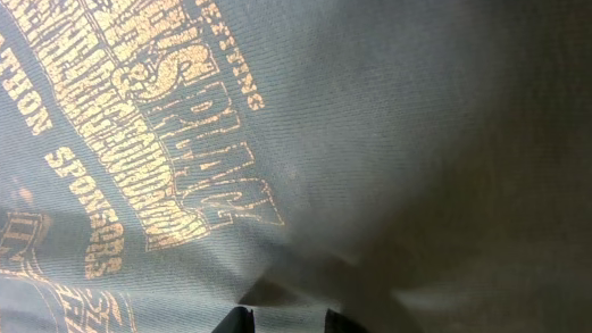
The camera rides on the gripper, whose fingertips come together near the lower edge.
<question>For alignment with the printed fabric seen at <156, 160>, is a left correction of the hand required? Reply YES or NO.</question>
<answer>YES</answer>
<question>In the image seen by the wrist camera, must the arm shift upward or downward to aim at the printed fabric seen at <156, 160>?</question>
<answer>up</answer>
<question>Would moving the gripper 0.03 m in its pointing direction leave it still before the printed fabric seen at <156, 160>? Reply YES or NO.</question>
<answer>NO</answer>
